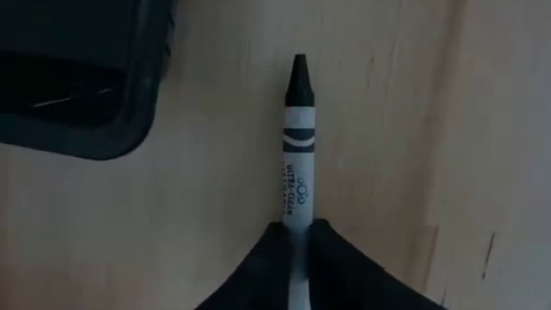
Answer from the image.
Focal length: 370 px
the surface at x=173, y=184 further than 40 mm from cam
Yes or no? yes
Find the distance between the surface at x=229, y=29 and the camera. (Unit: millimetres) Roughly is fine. 99 mm
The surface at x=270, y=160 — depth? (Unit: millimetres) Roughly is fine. 103 mm
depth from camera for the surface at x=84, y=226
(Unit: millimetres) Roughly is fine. 104 mm
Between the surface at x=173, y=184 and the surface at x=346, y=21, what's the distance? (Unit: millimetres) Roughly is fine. 63 mm
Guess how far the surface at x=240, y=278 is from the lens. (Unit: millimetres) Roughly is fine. 70 mm
